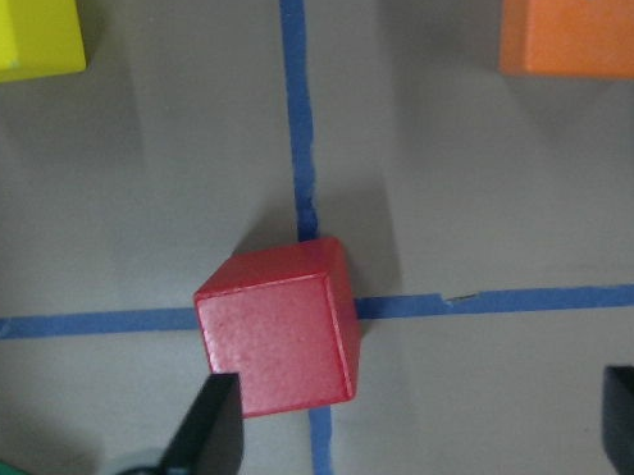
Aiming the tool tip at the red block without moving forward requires 4.6 cm left and 0.4 cm up.
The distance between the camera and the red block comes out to 20.8 cm.
